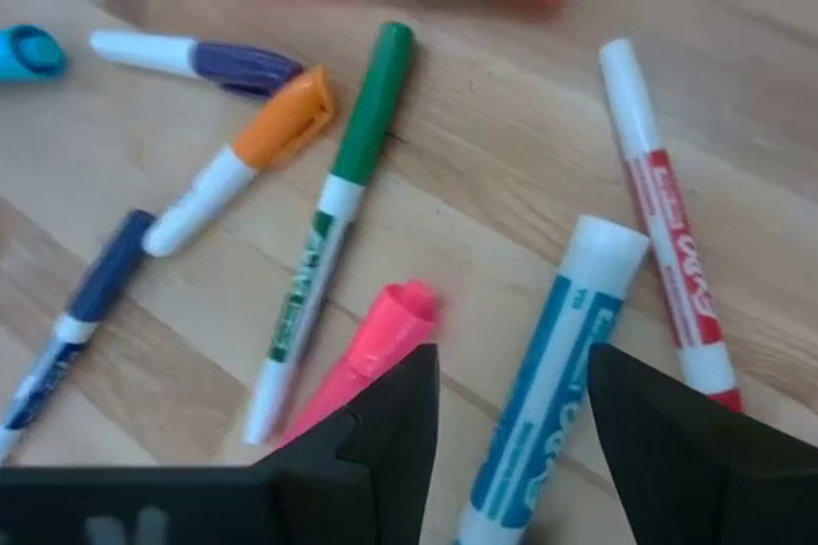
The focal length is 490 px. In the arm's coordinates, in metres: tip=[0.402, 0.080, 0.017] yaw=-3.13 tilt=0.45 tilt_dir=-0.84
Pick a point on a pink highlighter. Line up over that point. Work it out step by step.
Pink highlighter: at (396, 327)
Spot straight below the gripper: (525, 346)
Gap right in the image ≈ -0.035 m
Gap up in the image ≈ 0.003 m
Image right, in the arm's axes = (cos(yaw), sin(yaw)) = (cos(-3.13), sin(-3.13)) = (-1.000, -0.012)
Image up, in the arm's axes = (-sin(yaw), cos(yaw)) = (0.012, -1.000)
Move = gap right × image right + gap up × image up = -0.035 × (-1.000, -0.012) + 0.003 × (0.012, -1.000) = (0.035, -0.003) m
Goal = tip + move = (0.402, 0.080) + (0.035, -0.003) = (0.437, 0.077) m
Distance to move = √(0.035² + (-0.003)²) = 0.035 m
Lined up before moving (within 0.02 m)? 0.035 ≥ 0.02, so no
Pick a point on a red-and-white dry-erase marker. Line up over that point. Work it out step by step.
Red-and-white dry-erase marker: at (705, 361)
Spot straight below the gripper: (525, 346)
Gap right in the image ≈ 0.042 m
Gap up in the image ≈ -0.002 m
Image right, in the arm's axes = (cos(yaw), sin(yaw)) = (cos(-3.13), sin(-3.13)) = (-1.000, -0.012)
Image up, in the arm's axes = (-sin(yaw), cos(yaw)) = (0.012, -1.000)
Move = gap right × image right + gap up × image up = 0.042 × (-1.000, -0.012) + (-0.002) × (0.012, -1.000) = (-0.042, 0.001) m
Goal = tip + move = (0.402, 0.080) + (-0.042, 0.001) = (0.360, 0.081) m
Distance to move = √((-0.042)² + 0.001²) = 0.042 m
Lined up before moving (within 0.02 m)? 0.042 ≥ 0.02, so no
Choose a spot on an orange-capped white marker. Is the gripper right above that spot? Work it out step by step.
Orange-capped white marker: at (294, 115)
Spot straight below the gripper: (525, 346)
Gap right in the image ≈ -0.072 m
Gap up in the image ≈ 0.066 m
Image right, in the arm's axes = (cos(yaw), sin(yaw)) = (cos(-3.13), sin(-3.13)) = (-1.000, -0.012)
Image up, in the arm's axes = (-sin(yaw), cos(yaw)) = (0.012, -1.000)
Move = gap right × image right + gap up × image up = -0.072 × (-1.000, -0.012) + 0.066 × (0.012, -1.000) = (0.073, -0.065) m
Goal = tip + move = (0.402, 0.080) + (0.073, -0.065) = (0.475, 0.015) m
Distance to move = √(0.073² + (-0.065)²) = 0.098 m
Lined up (within 0.02 m)? 0.098 ≥ 0.02, so no
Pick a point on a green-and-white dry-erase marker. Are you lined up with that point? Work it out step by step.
Green-and-white dry-erase marker: at (359, 152)
Spot straight below the gripper: (525, 346)
Gap right in the image ≈ -0.049 m
Gap up in the image ≈ 0.053 m
Image right, in the arm's axes = (cos(yaw), sin(yaw)) = (cos(-3.13), sin(-3.13)) = (-1.000, -0.012)
Image up, in the arm's axes = (-sin(yaw), cos(yaw)) = (0.012, -1.000)
Move = gap right × image right + gap up × image up = -0.049 × (-1.000, -0.012) + 0.053 × (0.012, -1.000) = (0.050, -0.052) m
Goal = tip + move = (0.402, 0.080) + (0.050, -0.052) = (0.452, 0.028) m
Distance to move = √(0.050² + (-0.052)²) = 0.072 m
Lined up (within 0.02 m)? 0.072 ≥ 0.02, so no
